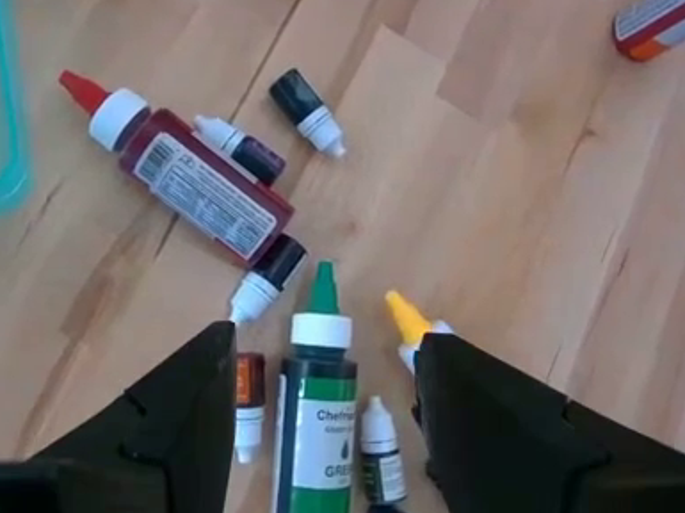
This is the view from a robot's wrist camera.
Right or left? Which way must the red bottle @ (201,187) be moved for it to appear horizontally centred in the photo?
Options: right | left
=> right
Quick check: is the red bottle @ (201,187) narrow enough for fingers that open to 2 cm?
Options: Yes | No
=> No
